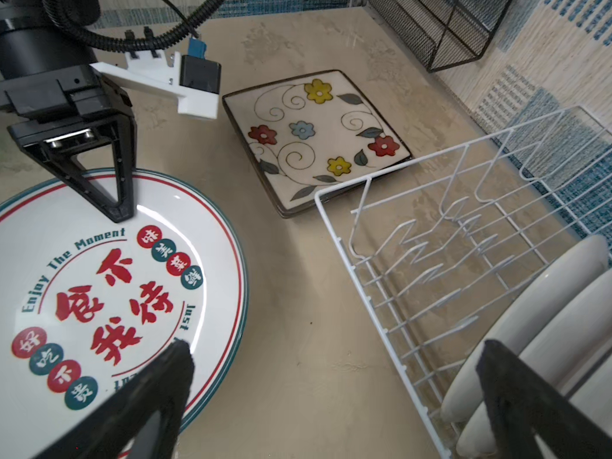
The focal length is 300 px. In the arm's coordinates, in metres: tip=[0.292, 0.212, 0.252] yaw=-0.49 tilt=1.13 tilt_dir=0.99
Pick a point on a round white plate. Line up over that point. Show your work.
Round white plate: pixel (60, 296)
Going straight down, the gripper lands at: (289, 413)
Gap right in the image ≈ -0.182 m
Gap up in the image ≈ 0.057 m
Image right, in the arm's axes = (cos(yaw), sin(yaw)) = (cos(-0.49), sin(-0.49)) = (0.882, -0.471)
Image up, in the arm's axes = (-sin(yaw), cos(yaw)) = (0.471, 0.882)
Move = gap right * image right + gap up * image up = -0.182 * (0.882, -0.471) + 0.057 * (0.471, 0.882) = (-0.134, 0.136) m
New position = tip + move = (0.292, 0.212) + (-0.134, 0.136) = (0.158, 0.348) m
Length of the move = sqrt((-0.134)^2 + 0.136^2) = 0.191 m
Lined up before moving (within 0.02 m)? 0.191 >= 0.02, so no
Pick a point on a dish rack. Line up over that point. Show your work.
Dish rack: pixel (459, 226)
Going straight down, the gripper lands at: (289, 413)
Gap right in the image ≈ 0.225 m
Gap up in the image ≈ 0.215 m
Image right, in the arm's axes = (cos(yaw), sin(yaw)) = (cos(-0.49), sin(-0.49)) = (0.882, -0.471)
Image up, in the arm's axes = (-sin(yaw), cos(yaw)) = (0.471, 0.882)
Move = gap right * image right + gap up * image up = 0.225 * (0.882, -0.471) + 0.215 * (0.471, 0.882) = (0.300, 0.084) m
New position = tip + move = (0.292, 0.212) + (0.300, 0.084) = (0.592, 0.296) m
Length of the move = sqrt(0.300^2 + 0.084^2) = 0.312 m
Lined up before moving (within 0.02 m)? 0.312 >= 0.02, so no
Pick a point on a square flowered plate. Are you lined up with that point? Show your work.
Square flowered plate: pixel (316, 136)
Going straight down, the gripper lands at: (289, 413)
Gap right in the image ≈ 0.002 m
Gap up in the image ≈ 0.314 m
Image right, in the arm's axes = (cos(yaw), sin(yaw)) = (cos(-0.49), sin(-0.49)) = (0.882, -0.471)
Image up, in the arm's axes = (-sin(yaw), cos(yaw)) = (0.471, 0.882)
Move = gap right * image right + gap up * image up = 0.002 * (0.882, -0.471) + 0.314 * (0.471, 0.882) = (0.150, 0.276) m
New position = tip + move = (0.292, 0.212) + (0.150, 0.276) = (0.442, 0.488) m
Length of the move = sqrt(0.150^2 + 0.276^2) = 0.314 m
Lined up (within 0.02 m)? 0.314 >= 0.02, so no
